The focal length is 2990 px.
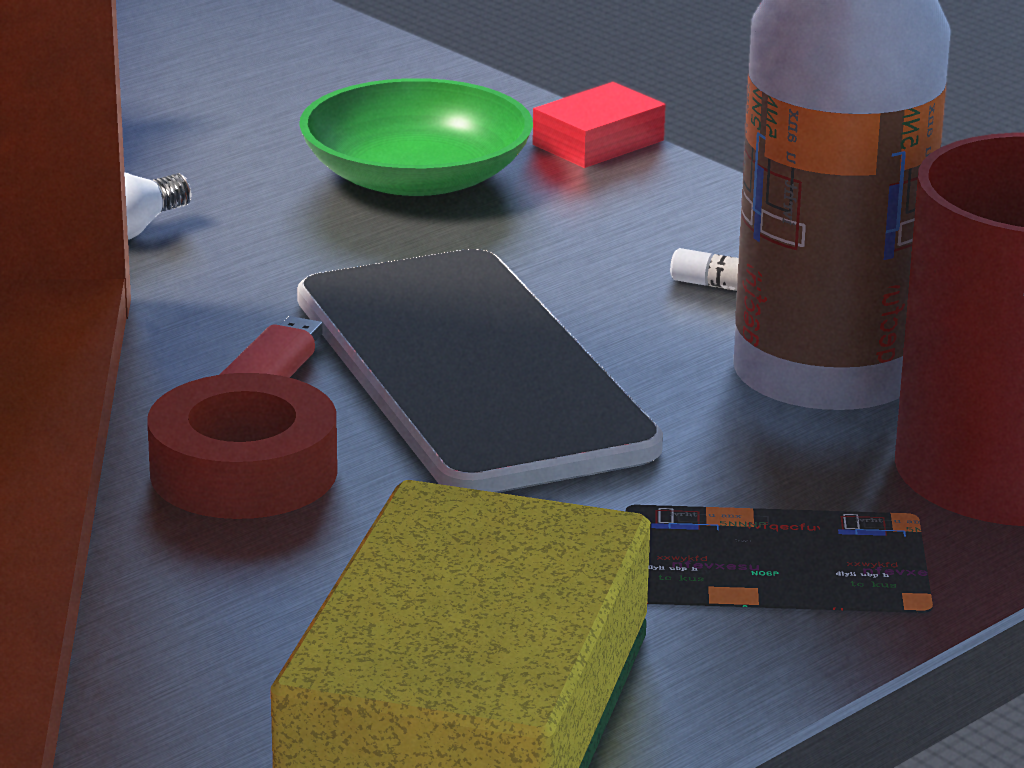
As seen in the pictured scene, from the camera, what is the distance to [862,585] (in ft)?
2.767

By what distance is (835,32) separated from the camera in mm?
885

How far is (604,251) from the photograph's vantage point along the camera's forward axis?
1.040 meters

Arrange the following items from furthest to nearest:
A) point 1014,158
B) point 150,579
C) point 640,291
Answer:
1. point 640,291
2. point 1014,158
3. point 150,579

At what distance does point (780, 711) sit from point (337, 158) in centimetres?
34.5

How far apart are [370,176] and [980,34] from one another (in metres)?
2.920

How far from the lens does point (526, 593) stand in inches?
30.17

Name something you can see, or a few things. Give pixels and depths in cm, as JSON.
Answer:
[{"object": "phone", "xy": [478, 372], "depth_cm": 94.0}]

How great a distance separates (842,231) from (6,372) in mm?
260

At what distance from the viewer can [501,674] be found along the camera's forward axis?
733mm

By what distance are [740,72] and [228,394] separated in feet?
9.503

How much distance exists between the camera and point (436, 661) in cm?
73.7

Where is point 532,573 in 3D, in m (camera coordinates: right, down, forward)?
(0.005, 0.049, 0.775)

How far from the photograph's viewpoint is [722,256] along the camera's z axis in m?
1.012

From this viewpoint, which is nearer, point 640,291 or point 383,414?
point 383,414

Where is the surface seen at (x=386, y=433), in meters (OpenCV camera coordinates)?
(-0.039, 0.015, 0.921)

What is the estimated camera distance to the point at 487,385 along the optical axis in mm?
932

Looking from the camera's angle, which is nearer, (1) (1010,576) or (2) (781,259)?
(1) (1010,576)
